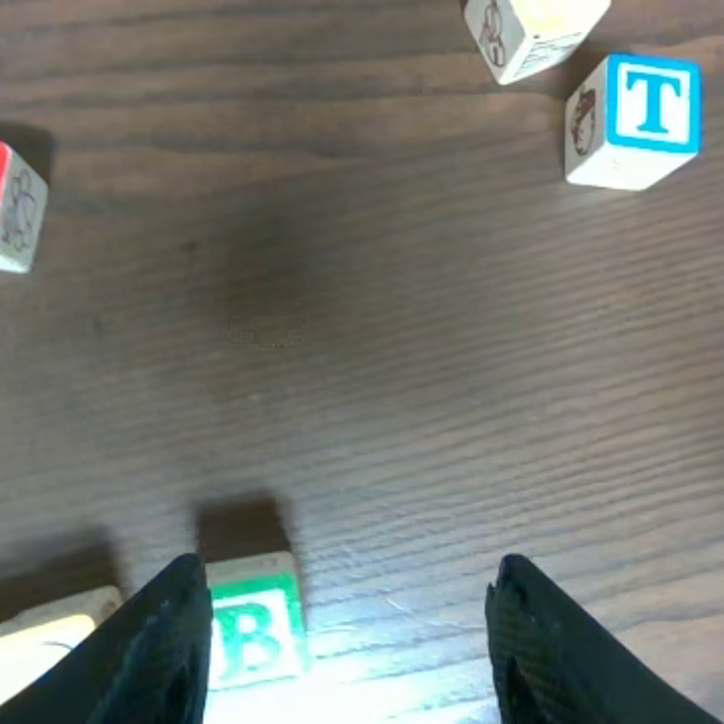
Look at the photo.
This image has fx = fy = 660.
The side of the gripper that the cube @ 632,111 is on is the right.
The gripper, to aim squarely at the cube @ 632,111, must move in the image up.
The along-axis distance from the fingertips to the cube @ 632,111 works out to 139 millimeters.
